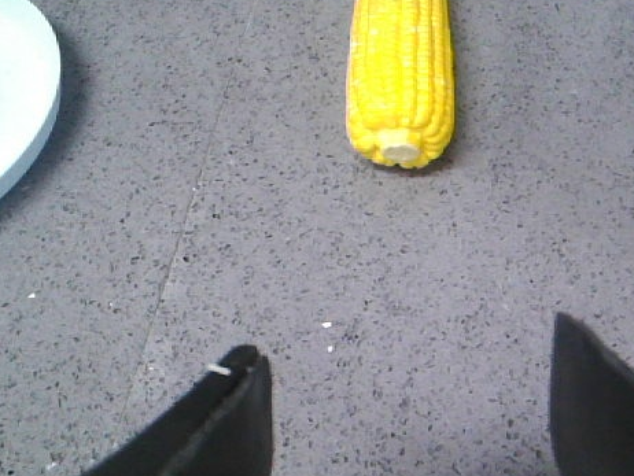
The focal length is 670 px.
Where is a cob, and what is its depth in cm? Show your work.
Position in the image: (401, 77)
Edges: (350, 36), (449, 36)
Size in pixels = 449 − 350 = 99 px
True size ≈ 4.8 cm
Depth = focal length × true size ÷ size in pixels = 670 × 4.8 ÷ 99 = 32.5 cm
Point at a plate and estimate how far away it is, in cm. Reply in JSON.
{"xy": [14, 59], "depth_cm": 36.0}
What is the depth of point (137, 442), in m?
0.083
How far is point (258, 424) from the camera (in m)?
0.106
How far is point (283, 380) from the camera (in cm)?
27.3
